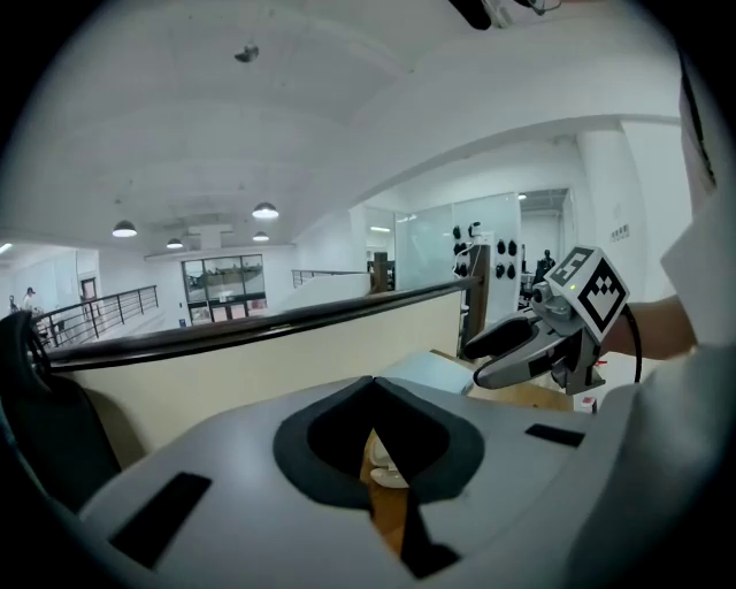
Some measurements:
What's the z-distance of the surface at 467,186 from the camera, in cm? 279.2 cm
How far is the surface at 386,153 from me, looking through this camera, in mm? 1826 mm
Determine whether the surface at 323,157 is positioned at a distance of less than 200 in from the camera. yes
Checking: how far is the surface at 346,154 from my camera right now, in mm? 2499 mm
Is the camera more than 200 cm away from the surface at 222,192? yes
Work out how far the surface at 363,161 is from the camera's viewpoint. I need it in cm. 219.9 cm
